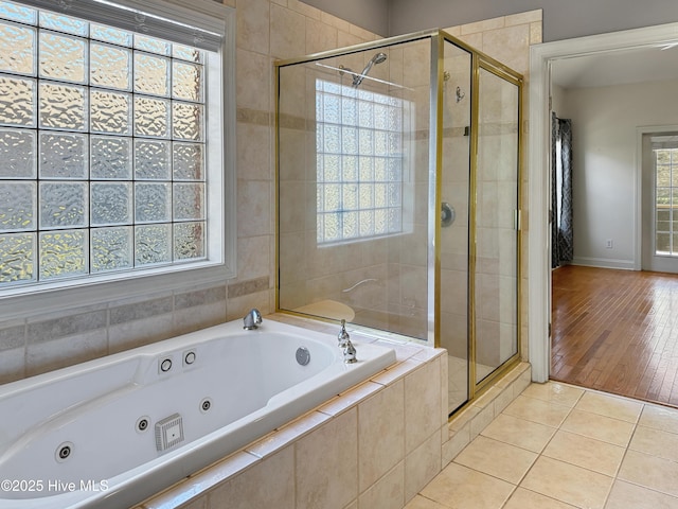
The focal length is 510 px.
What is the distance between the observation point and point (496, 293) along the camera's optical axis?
2951mm

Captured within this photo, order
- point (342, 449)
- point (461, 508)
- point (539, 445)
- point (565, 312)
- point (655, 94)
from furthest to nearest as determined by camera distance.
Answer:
point (655, 94)
point (565, 312)
point (539, 445)
point (461, 508)
point (342, 449)

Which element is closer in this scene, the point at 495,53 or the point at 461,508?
the point at 461,508

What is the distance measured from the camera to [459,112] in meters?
2.45

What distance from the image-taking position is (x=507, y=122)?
9.65ft

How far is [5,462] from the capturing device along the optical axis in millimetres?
1464

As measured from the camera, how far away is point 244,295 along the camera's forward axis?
258cm

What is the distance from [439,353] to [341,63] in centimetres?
154

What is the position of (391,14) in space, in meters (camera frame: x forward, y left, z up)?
(3.59, -0.37, 1.69)

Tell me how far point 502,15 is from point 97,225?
8.37ft

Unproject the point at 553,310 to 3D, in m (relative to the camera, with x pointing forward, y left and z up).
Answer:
(5.18, -2.17, -0.56)

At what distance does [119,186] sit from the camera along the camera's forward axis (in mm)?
2115

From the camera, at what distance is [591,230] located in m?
7.58

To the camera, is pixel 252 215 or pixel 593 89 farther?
pixel 593 89

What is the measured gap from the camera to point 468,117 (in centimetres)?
254

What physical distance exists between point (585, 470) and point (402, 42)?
203 centimetres

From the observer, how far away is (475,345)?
8.70 feet

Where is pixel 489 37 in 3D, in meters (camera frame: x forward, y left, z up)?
(3.12, -0.92, 1.32)

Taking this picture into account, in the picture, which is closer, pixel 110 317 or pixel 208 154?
pixel 110 317

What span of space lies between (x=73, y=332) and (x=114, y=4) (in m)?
1.24

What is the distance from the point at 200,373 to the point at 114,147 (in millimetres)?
990

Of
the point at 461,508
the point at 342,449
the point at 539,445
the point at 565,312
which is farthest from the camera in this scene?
the point at 565,312

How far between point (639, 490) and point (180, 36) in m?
2.63
